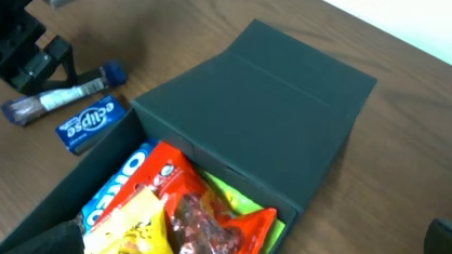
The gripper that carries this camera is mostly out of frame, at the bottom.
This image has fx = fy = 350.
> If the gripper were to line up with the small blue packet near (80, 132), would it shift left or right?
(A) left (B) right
A
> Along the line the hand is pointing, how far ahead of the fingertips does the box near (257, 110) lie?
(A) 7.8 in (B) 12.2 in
B
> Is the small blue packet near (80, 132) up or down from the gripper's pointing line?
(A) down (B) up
A
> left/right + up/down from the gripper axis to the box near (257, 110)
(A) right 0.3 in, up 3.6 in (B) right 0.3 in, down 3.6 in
B
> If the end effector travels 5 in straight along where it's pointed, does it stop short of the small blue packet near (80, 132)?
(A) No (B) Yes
B
